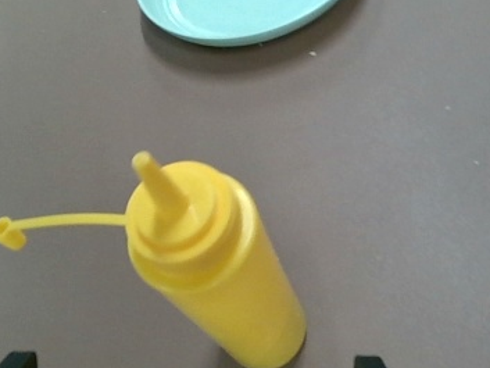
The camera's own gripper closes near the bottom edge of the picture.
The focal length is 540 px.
Is the gap between the fingertips and the bottle near <211, 279> smaller than 2 inches? Reply YES or NO.
YES
